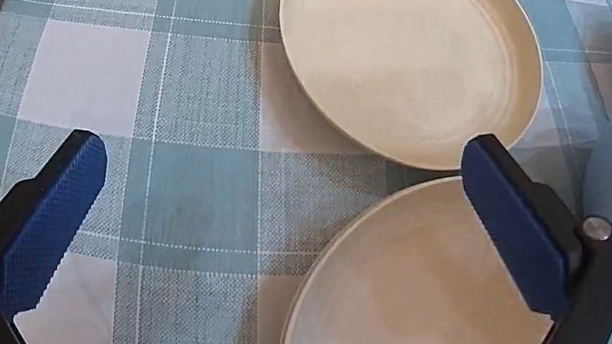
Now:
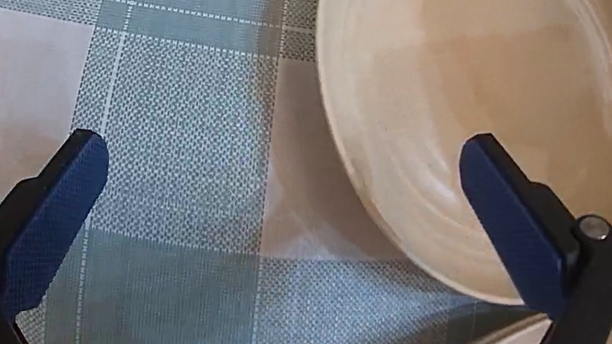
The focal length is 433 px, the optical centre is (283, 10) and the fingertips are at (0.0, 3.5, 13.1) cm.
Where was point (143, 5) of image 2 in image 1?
[179, 18]
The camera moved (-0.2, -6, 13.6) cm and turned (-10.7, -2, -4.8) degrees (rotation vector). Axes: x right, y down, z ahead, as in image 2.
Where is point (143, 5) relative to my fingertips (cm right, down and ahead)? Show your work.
Match in image 1: (179, 18)
Lens distortion: small
With the camera's turn undone = (179, 18) rotated by (10.7, 2, 4.8) degrees = (196, -71)
Parallax in y = -71 − 5 = -76 px
Pixels from centre = -71 − 10 = -81 px
Depth = (focal length × move down − pixels from centre × move ahead) / parallax = (433 × (-6) − (-81) × 13.6) / (-76) = (-2598 − (-1101.6)) / (-76) = -1496.4 / (-76) = 19.7 cm
Right of the camera ≈ -6.6 cm
Down from the camera ≈ -0.3 cm
Offset = (right, down, depth) − fingertips = (-6.6, -0.3, 19.7) − (0.0, 3.5, 13.1) = (-6.6, -3.8, 6.6) cm
Between the fingers? no
